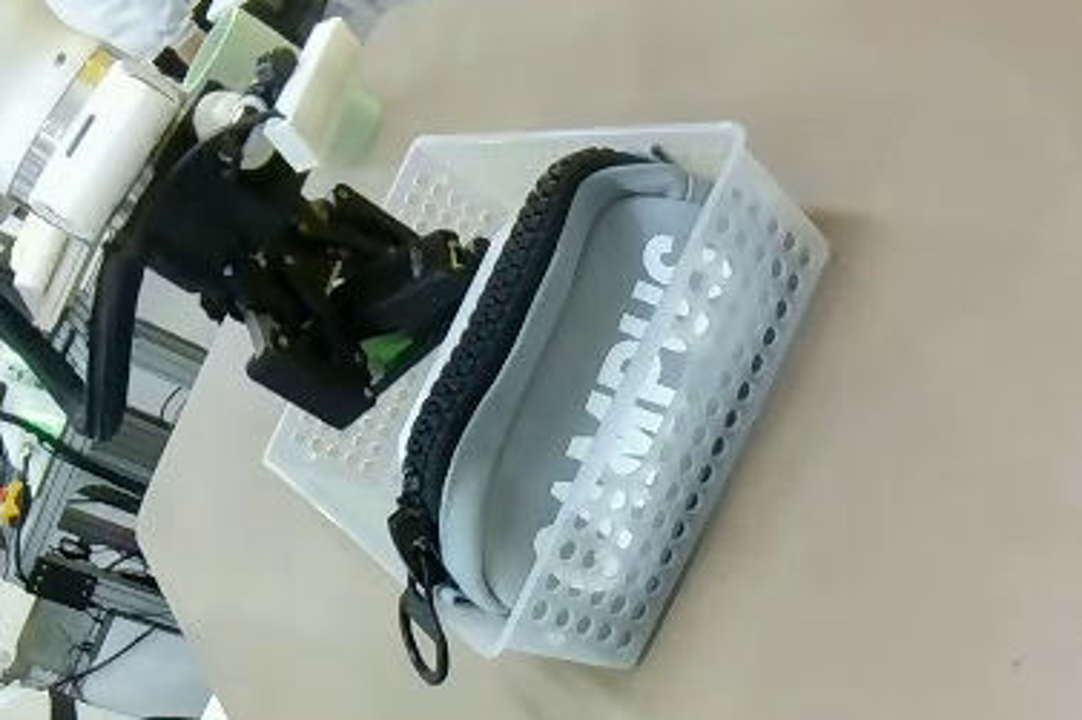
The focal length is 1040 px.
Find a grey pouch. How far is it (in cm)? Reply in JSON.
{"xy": [500, 414], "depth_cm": 39.2}
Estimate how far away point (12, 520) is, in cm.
219.5
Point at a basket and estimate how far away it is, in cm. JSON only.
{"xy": [713, 316], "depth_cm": 37.3}
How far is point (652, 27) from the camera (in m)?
0.572
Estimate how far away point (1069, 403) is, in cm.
29.3
